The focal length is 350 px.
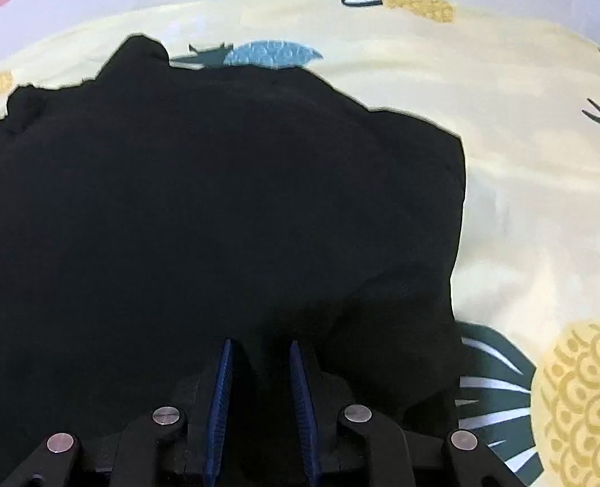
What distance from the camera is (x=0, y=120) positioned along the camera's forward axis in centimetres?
25.5

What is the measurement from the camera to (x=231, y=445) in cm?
9.6

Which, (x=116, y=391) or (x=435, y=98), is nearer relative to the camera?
(x=116, y=391)

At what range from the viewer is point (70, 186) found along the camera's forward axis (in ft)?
0.472

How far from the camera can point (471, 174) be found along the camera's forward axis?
0.222 m

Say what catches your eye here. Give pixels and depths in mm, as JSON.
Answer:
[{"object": "yellow sheet", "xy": [546, 164], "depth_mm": 235}]

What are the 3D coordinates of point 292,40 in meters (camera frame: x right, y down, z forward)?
(-0.002, -0.237, 0.359)

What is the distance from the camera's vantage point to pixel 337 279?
121mm

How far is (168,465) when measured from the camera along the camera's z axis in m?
0.056

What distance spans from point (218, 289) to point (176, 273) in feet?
0.061

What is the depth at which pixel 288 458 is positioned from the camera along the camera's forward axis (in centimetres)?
9.4

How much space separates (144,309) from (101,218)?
0.048 m

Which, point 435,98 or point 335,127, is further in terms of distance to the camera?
point 435,98

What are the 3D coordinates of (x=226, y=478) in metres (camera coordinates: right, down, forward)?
(-0.021, 0.074, 0.091)

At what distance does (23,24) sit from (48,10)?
2.77 inches

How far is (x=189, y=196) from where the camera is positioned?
0.144 metres

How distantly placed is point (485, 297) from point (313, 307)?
0.336ft

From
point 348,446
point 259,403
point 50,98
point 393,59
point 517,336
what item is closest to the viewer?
point 348,446
